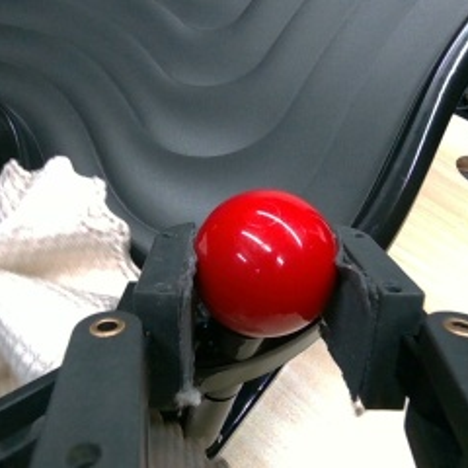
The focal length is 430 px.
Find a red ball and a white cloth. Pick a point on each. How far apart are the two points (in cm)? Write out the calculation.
Red ball: pixel (266, 242), depth ≈ 8.4 cm
White cloth: pixel (38, 272), depth ≈ 9.9 cm
Offset in the image plane ≈ 5.2 cm
Depth offset = 9.9 - 8.4 = 1.5 cm
Distance = sqrt(offset in the image plane^2 + depth offset^2) = sqrt(5.2^2 + 1.5^2) = 5.4 cm
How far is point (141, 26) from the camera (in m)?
0.17
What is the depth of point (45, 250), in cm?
9.7
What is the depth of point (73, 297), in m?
0.10
